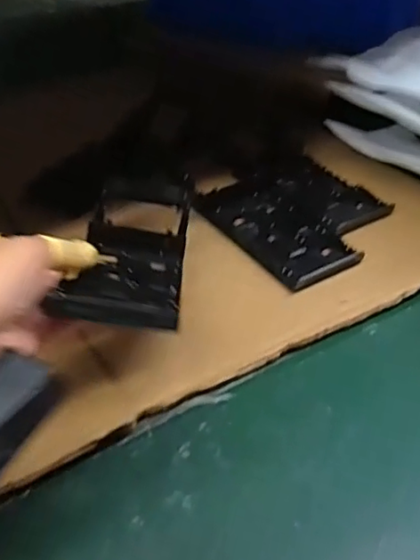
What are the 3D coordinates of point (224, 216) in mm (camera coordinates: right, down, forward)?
(14, -59, 547)

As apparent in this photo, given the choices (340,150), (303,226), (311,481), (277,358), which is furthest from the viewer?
(340,150)

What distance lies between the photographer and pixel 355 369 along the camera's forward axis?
0.419 metres

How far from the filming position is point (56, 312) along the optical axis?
32.5 centimetres

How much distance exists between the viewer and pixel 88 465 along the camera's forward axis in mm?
363

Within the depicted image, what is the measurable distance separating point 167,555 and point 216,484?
4.9 cm

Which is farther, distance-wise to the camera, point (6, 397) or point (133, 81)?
point (133, 81)

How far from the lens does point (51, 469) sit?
34.9cm

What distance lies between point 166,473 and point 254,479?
53 mm

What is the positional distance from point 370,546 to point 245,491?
0.075 metres

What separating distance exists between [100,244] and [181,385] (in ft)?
0.418

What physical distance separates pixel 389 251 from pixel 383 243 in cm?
1.1

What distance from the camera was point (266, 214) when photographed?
551mm

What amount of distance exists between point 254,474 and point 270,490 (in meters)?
0.013

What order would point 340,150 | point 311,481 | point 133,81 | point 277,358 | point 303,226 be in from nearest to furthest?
point 311,481 < point 277,358 < point 303,226 < point 340,150 < point 133,81

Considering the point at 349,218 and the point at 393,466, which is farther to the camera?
the point at 349,218

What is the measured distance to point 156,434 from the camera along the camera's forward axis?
1.246 ft

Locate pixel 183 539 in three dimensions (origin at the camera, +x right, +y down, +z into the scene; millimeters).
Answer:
(-14, 144, 333)

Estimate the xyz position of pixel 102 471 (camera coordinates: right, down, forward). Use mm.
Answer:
(-65, 115, 361)

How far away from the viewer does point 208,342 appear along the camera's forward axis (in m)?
0.424

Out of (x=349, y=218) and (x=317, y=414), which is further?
(x=349, y=218)

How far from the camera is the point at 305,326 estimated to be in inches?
17.19

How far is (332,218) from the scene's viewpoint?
1.771ft
